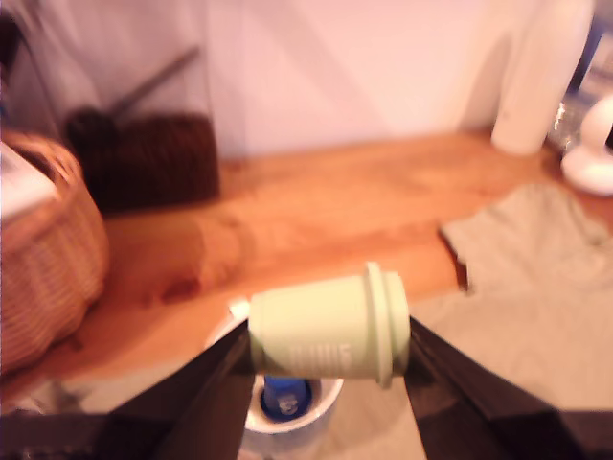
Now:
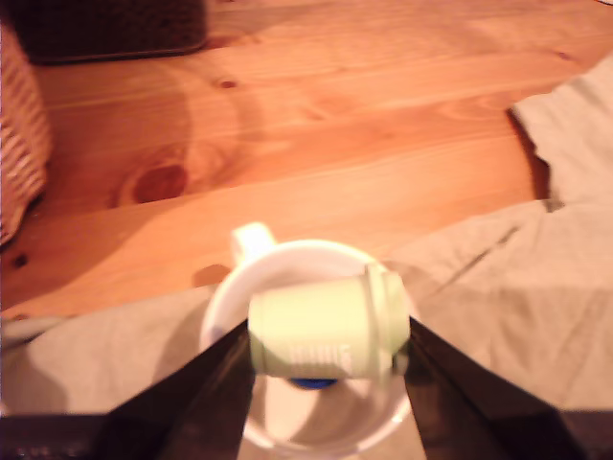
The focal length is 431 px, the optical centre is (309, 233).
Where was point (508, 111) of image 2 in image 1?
[437, 232]
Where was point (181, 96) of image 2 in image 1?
[199, 233]
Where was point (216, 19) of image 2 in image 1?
[227, 182]
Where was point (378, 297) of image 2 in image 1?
moved
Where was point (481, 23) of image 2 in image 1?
[418, 175]
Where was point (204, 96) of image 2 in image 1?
[215, 232]
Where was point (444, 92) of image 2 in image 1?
[390, 221]
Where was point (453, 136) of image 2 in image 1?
[397, 251]
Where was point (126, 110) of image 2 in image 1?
[161, 244]
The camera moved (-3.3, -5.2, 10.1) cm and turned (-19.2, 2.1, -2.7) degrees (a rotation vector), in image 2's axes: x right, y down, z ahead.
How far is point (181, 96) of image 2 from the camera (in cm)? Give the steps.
Same point in image 1: (199, 233)
Lens distortion: small
Corrected for the turn = (199, 233) rotated by (19.2, -2.1, 2.7) degrees = (178, 76)
Shift in y = 76 - 96 = -20 px
Pixels from centre = 76 - 233 = -157 px
Depth = (focal length × move down - pixels from centre × move ahead) / shift = (431 × (-5.2) - (-157) × 10.1) / (-20) = (-2241.2 - (-1585.7)) / (-20) = -655.5 / (-20) = 32.8 cm
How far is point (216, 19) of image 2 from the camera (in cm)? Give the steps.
Same point in image 1: (227, 182)
Lens distortion: small
Corrected for the turn = (227, 182) rotated by (19.2, -2.1, 2.7) degrees = (207, 17)
Shift in x = 207 - 216 = -9 px, too small to triangulate
Depth by eye ≈ 37.1 cm
